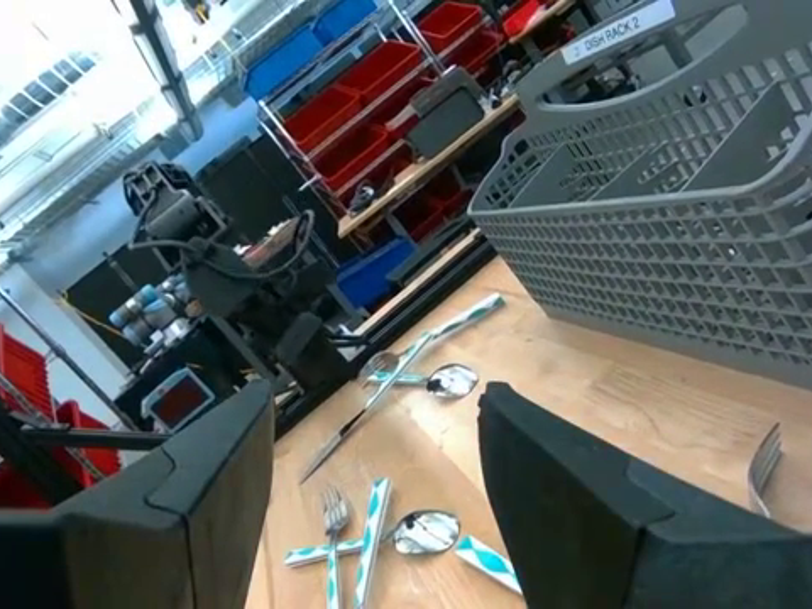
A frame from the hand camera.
Question: Camera's view: is leftward or rightward the way to push the fork at [335, 508] so it ends up touching the teal-and-white handle at [476, 552]?
Answer: rightward

Question: Suppose both were swapped for identical balls at the same spots. Which ball would appear larger, the fork at [335, 508] or the teal-and-white handle at [476, 552]?
Answer: the teal-and-white handle

Question: If you tore the picture into two strips with a vertical tear separating the teal-and-white handle at [476, 552] from the patterned handle at [310, 555], which strip would the patterned handle at [310, 555] be on, the left or right strip?
Answer: left

Question: From the wrist camera's view, which side of the spoon at [422, 535] faces away from the gripper: right or left?
Answer: right

